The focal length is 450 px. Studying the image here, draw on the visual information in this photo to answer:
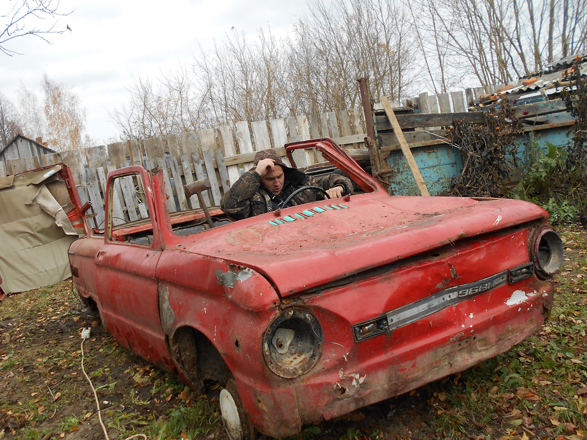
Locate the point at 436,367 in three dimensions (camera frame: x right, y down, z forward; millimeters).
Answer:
(611, 632, 1989)

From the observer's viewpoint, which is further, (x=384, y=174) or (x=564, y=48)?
(x=564, y=48)

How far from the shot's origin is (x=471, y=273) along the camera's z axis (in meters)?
2.12

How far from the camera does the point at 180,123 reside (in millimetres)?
13992

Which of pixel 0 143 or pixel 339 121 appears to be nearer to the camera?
pixel 339 121

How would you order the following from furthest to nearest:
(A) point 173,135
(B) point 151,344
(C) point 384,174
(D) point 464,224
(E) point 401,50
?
(E) point 401,50 > (A) point 173,135 > (C) point 384,174 > (B) point 151,344 > (D) point 464,224

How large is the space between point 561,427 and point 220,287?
5.58 ft

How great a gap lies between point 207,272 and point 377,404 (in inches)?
46.9

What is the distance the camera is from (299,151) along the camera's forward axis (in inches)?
315

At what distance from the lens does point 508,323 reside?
221 centimetres

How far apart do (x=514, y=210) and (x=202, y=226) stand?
201 centimetres

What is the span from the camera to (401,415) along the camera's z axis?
2370 millimetres

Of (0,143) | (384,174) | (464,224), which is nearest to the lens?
(464,224)

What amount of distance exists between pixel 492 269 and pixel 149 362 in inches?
87.5

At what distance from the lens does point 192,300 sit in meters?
2.23

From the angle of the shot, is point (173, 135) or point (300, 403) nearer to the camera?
point (300, 403)

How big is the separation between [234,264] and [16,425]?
2143mm

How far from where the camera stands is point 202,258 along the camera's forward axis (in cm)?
217

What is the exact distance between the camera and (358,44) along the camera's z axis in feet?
41.3

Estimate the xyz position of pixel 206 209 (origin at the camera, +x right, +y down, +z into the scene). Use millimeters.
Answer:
(-582, -73, 2964)

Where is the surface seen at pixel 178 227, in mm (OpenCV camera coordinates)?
(-971, 60, 3746)

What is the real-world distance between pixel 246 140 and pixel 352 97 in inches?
240

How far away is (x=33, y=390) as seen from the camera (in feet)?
11.1
